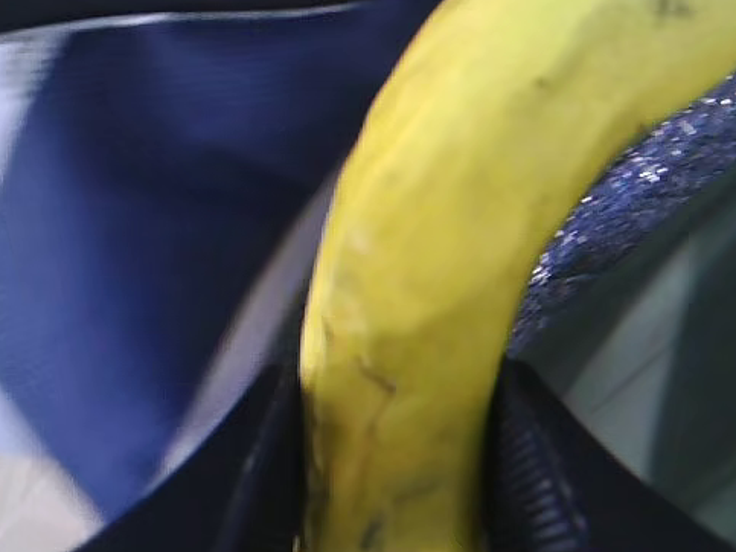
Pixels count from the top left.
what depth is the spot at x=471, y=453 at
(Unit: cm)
~10.6 centimetres
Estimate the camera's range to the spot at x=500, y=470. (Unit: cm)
~10.3 centimetres
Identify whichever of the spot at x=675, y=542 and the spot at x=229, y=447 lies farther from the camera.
The spot at x=229, y=447
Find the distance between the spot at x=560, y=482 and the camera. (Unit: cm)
~8.2 centimetres
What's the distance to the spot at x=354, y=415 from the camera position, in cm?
~9.9 centimetres
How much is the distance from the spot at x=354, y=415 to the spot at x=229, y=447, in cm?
~1.7 centimetres
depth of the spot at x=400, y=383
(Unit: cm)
~9.8 centimetres
